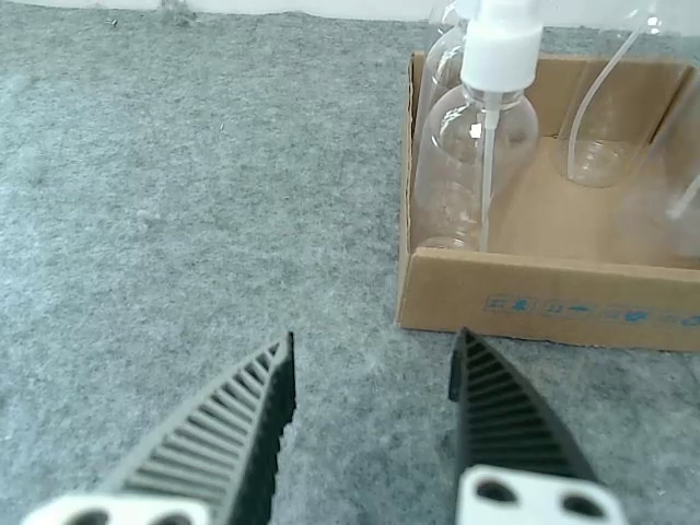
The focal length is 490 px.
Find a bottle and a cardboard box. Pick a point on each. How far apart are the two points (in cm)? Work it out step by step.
Bottle: pixel (482, 130), depth ≈ 17.4 cm
Cardboard box: pixel (564, 290), depth ≈ 19.1 cm
Difference in the image plane ≈ 6.8 cm
Depth difference = 19.1 - 17.4 = 1.7 cm
Distance = √(difference in the image plane² + depth difference²) = √(6.8² + 1.7²) = 7.0 cm
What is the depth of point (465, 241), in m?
0.218
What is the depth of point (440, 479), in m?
0.190
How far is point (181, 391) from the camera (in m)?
0.217
